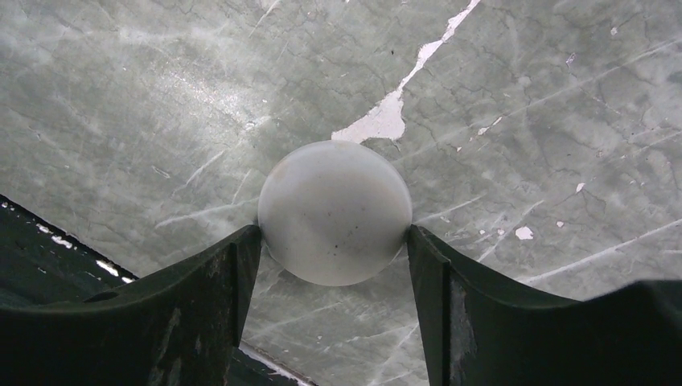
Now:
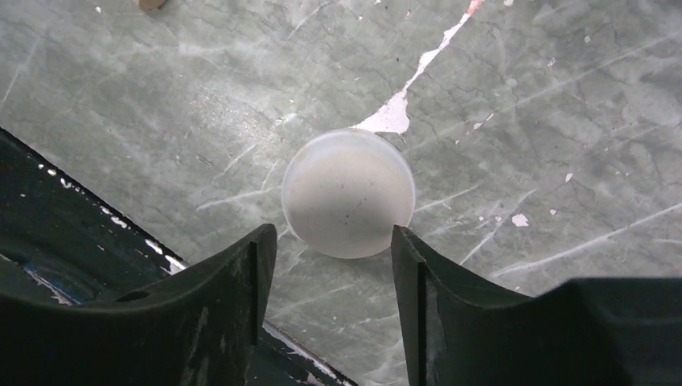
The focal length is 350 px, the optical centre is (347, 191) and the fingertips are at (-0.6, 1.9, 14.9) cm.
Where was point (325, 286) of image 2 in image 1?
[308, 305]
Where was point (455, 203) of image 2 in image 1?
[454, 216]
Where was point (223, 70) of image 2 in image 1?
[179, 62]
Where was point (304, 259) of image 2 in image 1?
[284, 278]
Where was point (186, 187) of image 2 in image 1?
[141, 202]
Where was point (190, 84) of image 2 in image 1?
[137, 80]
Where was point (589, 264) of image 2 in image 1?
[593, 276]
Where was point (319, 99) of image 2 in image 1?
[298, 99]
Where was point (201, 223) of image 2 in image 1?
[162, 242]
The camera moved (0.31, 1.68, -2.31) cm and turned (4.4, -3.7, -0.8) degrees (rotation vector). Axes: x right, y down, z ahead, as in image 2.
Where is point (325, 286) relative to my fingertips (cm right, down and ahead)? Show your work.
Same point in image 1: (308, 305)
Lens distortion: small
With the camera's turn undone = (308, 305) rotated by (-4.4, 3.7, 0.8) degrees = (328, 334)
Shift in y = 334 − 286 = 48 px
Pixels from centre = 334 − 191 = 143 px
Depth = (focal length × move down − pixels from centre × move ahead) / shift = (350 × 1.68 − 143 × (-2.31)) / 48 = (588 − (-330.33)) / 48 = 918.33 / 48 = 19.1 cm
Right of the camera = (x − centre x) × depth / focal length = (325 − 347) × 19.1 / 350 = -1.2 cm
Down from the camera = (y − centre y) × depth / focal length = (286 − 191) × 19.1 / 350 = 5.2 cm
Offset = (right, down, depth) − fingertips = (-1.2, 5.2, 19.1) − (-0.6, 1.9, 14.9) = (-0.6, 3.3, 4.2) cm
Between the fingers? no
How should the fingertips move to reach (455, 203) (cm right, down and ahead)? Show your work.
Same point in image 1: (454, 216)
Lens distortion: small
With the camera's turn undone = (454, 216) rotated by (-4.4, 3.7, 0.8) degrees = (480, 246)
Shift in y = 246 − 203 = 43 px
Pixels from centre = 246 − 191 = 55 px
Depth = (focal length × move down − pixels from centre × move ahead) / shift = (350 × 1.68 − 55 × (-2.31)) / 43 = (588 − (-127.05)) / 43 = 715.05 / 43 = 16.6 cm
Right of the camera = (x − centre x) × depth / focal length = (455 − 347) × 16.6 / 350 = 5.1 cm
Down from the camera = (y − centre y) × depth / focal length = (203 − 191) × 16.6 / 350 = 0.6 cm
Offset = (right, down, depth) − fingertips = (5.1, 0.6, 16.6) − (-0.6, 1.9, 14.9) = (5.7, -1.3, 1.7) cm
Between the fingers? no
